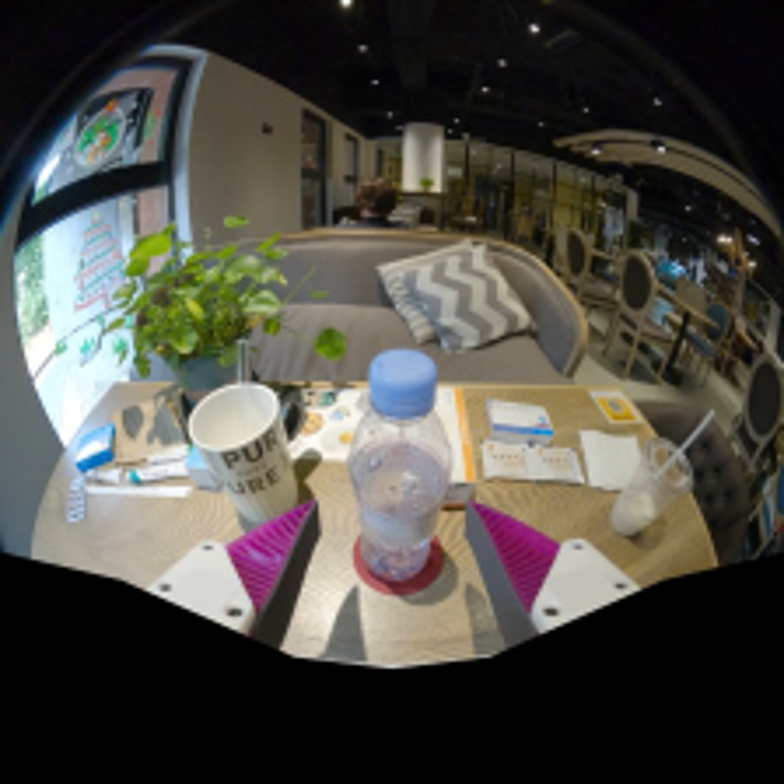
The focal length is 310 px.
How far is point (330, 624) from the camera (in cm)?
20.8
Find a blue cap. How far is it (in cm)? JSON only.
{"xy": [404, 383], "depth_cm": 13.5}
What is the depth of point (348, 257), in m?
1.237
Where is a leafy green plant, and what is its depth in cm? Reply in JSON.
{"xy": [201, 302], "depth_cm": 31.1}
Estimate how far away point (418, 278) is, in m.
1.116
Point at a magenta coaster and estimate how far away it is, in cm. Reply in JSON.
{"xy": [425, 579], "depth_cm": 25.2}
